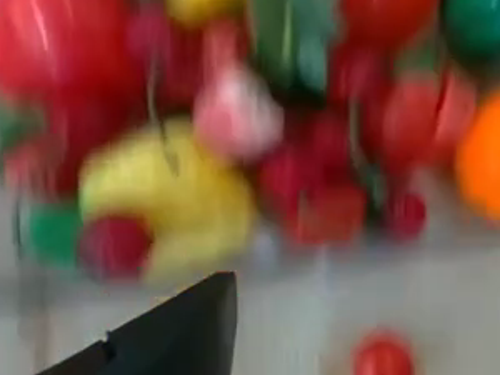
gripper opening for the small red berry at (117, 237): 0.020 meters
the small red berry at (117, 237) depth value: 0.157 meters
